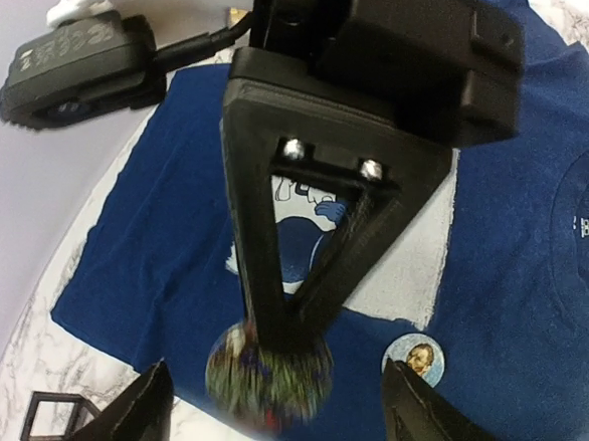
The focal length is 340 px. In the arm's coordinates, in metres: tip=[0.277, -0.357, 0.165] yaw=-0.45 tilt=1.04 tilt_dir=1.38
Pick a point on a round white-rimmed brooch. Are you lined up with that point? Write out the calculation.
Round white-rimmed brooch: at (415, 350)
Spot straight below the gripper: (291, 383)
Error right in the image ≈ 0.039 m
Error up in the image ≈ 0.019 m
Image right, in the arm's axes = (cos(yaw), sin(yaw)) = (cos(-0.45), sin(-0.45)) = (0.900, -0.435)
Image up, in the arm's axes = (-sin(yaw), cos(yaw)) = (0.435, 0.900)
Move = error right × image right + error up × image up = 0.039 × (0.900, -0.435) + 0.019 × (0.435, 0.900) = (0.043, 0.000) m
Target = tip + move = (0.277, -0.357) + (0.043, 0.000) = (0.320, -0.357) m
Distance to move = √(0.043² + 0.000²) = 0.043 m
Lined up (within 0.02 m)? 0.043 ≥ 0.02, so no
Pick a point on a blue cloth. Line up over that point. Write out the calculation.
Blue cloth: at (152, 294)
Spot straight below the gripper: (291, 383)
Error right in the image ≈ -0.205 m
Error up in the image ≈ 0.093 m
Image right, in the arm's axes = (cos(yaw), sin(yaw)) = (cos(-0.45), sin(-0.45)) = (0.900, -0.435)
Image up, in the arm's axes = (-sin(yaw), cos(yaw)) = (0.435, 0.900)
Move = error right × image right + error up × image up = -0.205 × (0.900, -0.435) + 0.093 × (0.435, 0.900) = (-0.144, 0.173) m
Target = tip + move = (0.277, -0.357) + (-0.144, 0.173) = (0.133, -0.184) m
Distance to move = √((-0.144)² + 0.173²) = 0.225 m
Lined up already (within 0.02 m)? 0.225 ≥ 0.02, so no
